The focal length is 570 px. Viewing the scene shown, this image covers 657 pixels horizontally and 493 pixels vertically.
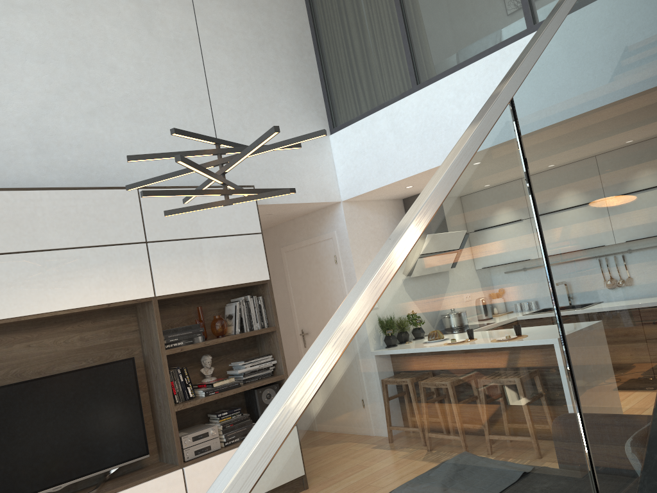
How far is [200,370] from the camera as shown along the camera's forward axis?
14.4 ft

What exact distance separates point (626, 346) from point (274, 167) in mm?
4483

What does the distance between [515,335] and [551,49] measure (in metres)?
0.61

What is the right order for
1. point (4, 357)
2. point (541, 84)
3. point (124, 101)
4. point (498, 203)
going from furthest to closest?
point (124, 101), point (4, 357), point (541, 84), point (498, 203)

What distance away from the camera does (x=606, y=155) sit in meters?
1.21

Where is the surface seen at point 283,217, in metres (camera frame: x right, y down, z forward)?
(-0.49, -0.31, 6.21)

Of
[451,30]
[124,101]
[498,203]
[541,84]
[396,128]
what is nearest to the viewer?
[498,203]

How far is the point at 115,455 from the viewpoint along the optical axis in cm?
380

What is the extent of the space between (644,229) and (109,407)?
3.55 metres

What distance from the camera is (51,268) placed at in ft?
11.7

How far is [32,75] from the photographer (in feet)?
13.3

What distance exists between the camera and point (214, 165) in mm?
2728

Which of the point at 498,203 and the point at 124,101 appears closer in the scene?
the point at 498,203

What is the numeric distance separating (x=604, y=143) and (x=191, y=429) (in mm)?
3697

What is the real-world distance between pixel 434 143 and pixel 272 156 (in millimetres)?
1510

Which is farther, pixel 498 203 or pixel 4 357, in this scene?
pixel 4 357

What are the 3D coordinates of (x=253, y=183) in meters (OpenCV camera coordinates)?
(-0.68, -0.57, 5.15)

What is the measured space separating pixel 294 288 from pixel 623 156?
5407 mm

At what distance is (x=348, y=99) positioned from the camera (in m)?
5.72

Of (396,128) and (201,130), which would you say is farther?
(396,128)

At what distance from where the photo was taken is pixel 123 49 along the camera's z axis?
15.0ft

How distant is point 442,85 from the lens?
4.82m

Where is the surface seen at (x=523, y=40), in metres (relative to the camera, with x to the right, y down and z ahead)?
(1.46, -1.54, 4.26)
